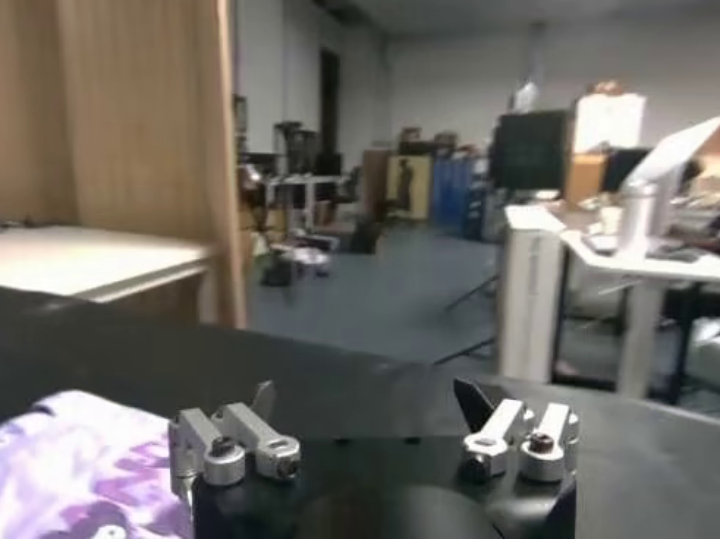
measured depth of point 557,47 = 6.85 m
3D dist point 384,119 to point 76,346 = 7.31 m
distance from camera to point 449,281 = 4.31 m
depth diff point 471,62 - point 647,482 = 6.71 m
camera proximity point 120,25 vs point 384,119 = Point 120,25
